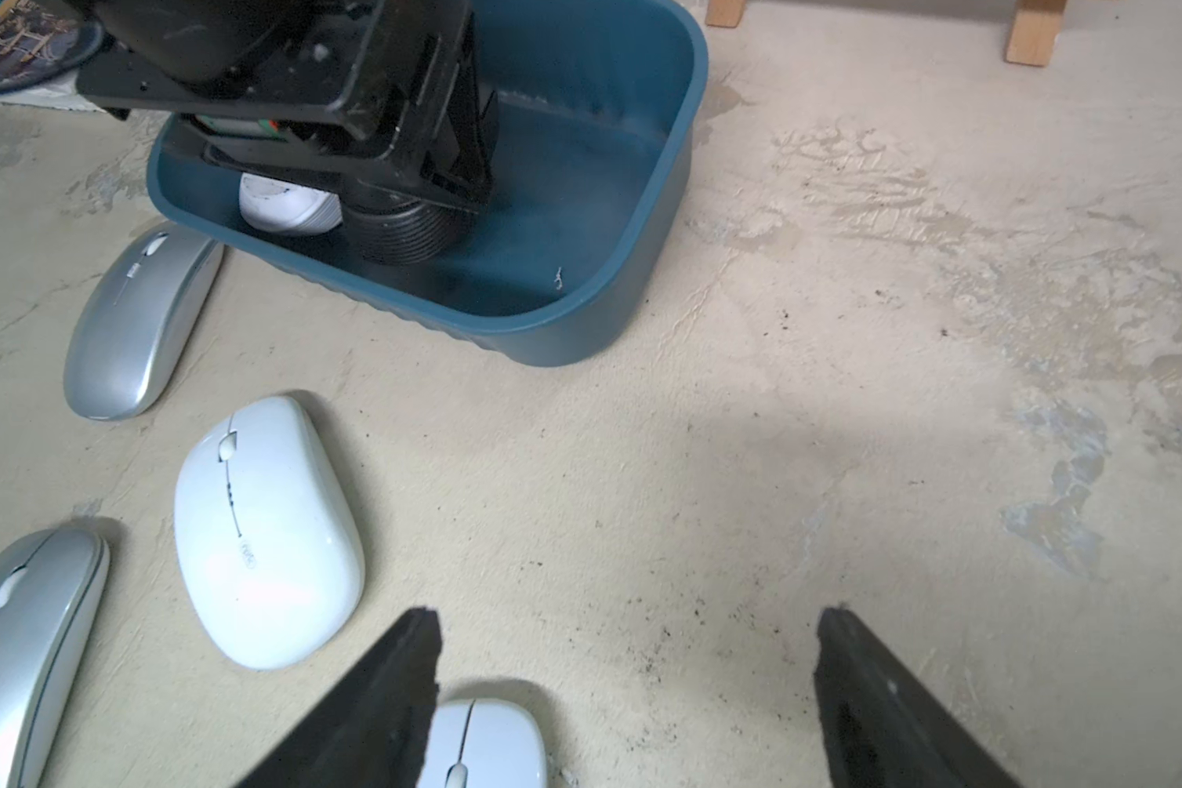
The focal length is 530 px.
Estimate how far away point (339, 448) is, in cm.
24.7
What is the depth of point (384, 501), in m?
0.233
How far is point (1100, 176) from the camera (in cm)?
23.7
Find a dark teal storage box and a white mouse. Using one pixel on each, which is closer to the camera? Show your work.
Dark teal storage box: at (591, 51), depth ≈ 26.3 cm
White mouse: at (266, 535), depth ≈ 20.5 cm
Comparison: 20.5 < 26.3
Answer: white mouse
